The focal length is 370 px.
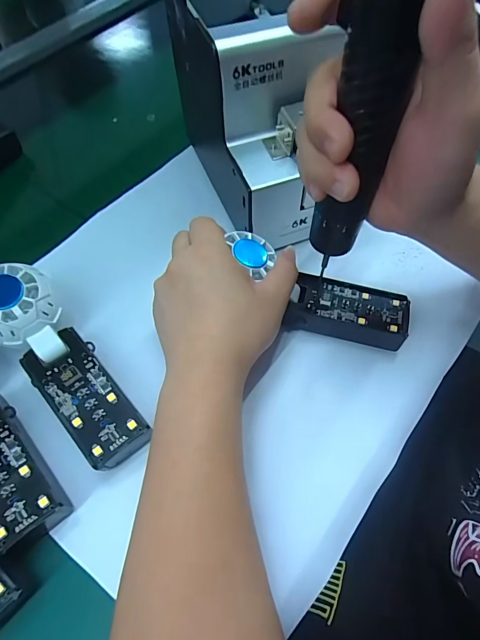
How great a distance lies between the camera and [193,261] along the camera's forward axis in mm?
262

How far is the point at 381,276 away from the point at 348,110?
7.38 inches

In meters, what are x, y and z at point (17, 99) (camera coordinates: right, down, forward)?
(-0.643, -0.633, 1.210)

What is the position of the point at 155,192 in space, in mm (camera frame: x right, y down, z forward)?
(-88, -132, 418)

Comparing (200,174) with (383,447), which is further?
(200,174)

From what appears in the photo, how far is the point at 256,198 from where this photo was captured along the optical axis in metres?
0.30

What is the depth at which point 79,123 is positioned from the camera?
1287 millimetres

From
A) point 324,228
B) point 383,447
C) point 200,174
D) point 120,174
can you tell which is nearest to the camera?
point 324,228

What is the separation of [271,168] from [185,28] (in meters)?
0.12

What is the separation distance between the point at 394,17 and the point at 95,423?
276 millimetres

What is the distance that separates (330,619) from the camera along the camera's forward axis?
0.32 metres

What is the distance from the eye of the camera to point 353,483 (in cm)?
26.7

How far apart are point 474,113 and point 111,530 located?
1.027 ft

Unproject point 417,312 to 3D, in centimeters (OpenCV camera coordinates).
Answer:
(15.9, -0.5, 32.3)

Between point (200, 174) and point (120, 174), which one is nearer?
point (200, 174)

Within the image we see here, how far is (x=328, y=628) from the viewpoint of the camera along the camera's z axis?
31.1cm

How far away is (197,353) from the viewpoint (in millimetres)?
236

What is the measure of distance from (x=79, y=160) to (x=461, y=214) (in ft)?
4.75

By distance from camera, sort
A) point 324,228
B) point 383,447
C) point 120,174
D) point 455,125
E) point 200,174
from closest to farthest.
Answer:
point 455,125
point 324,228
point 383,447
point 200,174
point 120,174

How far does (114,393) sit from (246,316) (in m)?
0.11

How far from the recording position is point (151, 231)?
40.2 centimetres

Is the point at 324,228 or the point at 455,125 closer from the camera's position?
the point at 455,125

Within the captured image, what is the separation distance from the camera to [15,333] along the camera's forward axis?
0.28m
